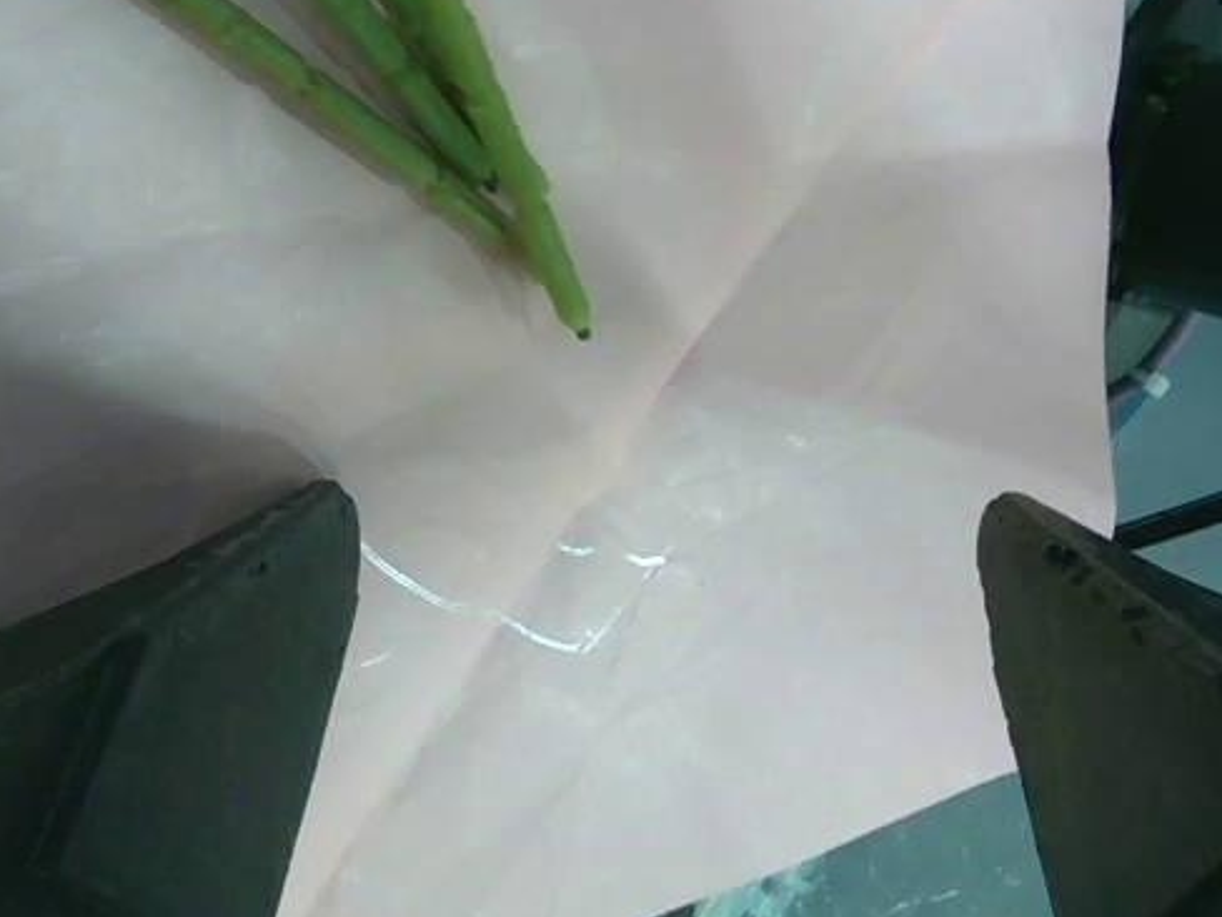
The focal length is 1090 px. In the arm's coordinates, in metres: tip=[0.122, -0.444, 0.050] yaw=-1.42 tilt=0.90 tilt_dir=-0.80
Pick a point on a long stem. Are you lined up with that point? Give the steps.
Long stem: at (199, 3)
Spot straight below the gripper: (515, 430)
Gap right in the image ~ -0.041 m
Gap up in the image ~ 0.067 m
Image right, in the arm's axes = (cos(yaw), sin(yaw)) = (cos(-1.42), sin(-1.42)) = (0.150, -0.989)
Image up, in the arm's axes = (-sin(yaw), cos(yaw)) = (0.989, 0.150)
Move = gap right * image right + gap up * image up = -0.041 * (0.150, -0.989) + 0.067 * (0.989, 0.150) = (0.060, 0.051) m
New position = tip + move = (0.122, -0.444) + (0.060, 0.051) = (0.182, -0.393) m
Length of the move = sqrt(0.060**2 + 0.051**2) = 0.079 m
Lined up (within 0.02 m)? 0.079 >= 0.02, so no
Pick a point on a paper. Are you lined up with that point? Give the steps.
Paper: at (28, 301)
Spot straight below the gripper: (515, 430)
Gap right in the image ~ -0.063 m
Gap up in the image ~ 0.038 m
Image right, in the arm's axes = (cos(yaw), sin(yaw)) = (cos(-1.42), sin(-1.42)) = (0.150, -0.989)
Image up, in the arm's axes = (-sin(yaw), cos(yaw)) = (0.989, 0.150)
Move = gap right * image right + gap up * image up = -0.063 * (0.150, -0.989) + 0.038 * (0.989, 0.150) = (0.028, 0.068) m
New position = tip + move = (0.122, -0.444) + (0.028, 0.068) = (0.150, -0.376) m
Length of the move = sqrt(0.028**2 + 0.068**2) = 0.074 m
Lined up (within 0.02 m)? 0.074 >= 0.02, so no
